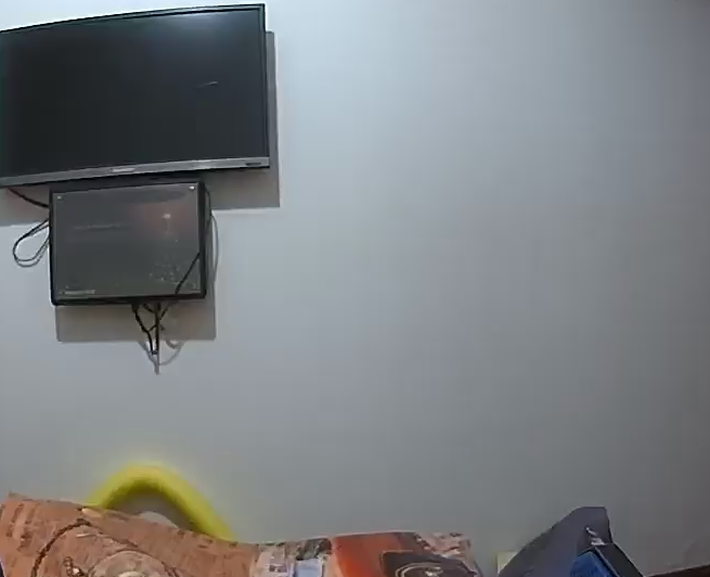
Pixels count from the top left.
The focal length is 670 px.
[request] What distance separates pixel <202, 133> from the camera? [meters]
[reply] ~1.58 metres
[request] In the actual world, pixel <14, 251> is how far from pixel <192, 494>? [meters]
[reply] ~0.78 metres
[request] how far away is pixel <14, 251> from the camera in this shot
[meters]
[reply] ~1.57 metres
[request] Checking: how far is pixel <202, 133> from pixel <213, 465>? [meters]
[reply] ~0.83 metres
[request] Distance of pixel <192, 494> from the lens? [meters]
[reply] ~1.60 metres
